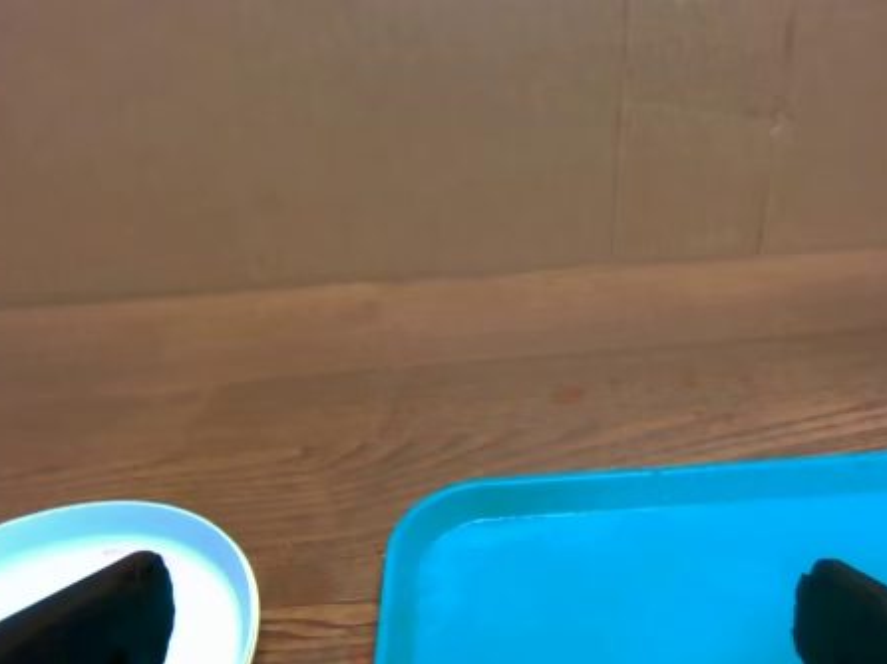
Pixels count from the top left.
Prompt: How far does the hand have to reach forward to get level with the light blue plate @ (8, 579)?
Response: 15.0cm.

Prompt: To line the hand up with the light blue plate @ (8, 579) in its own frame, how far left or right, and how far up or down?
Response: 22.1cm to the left, 15.0cm down.

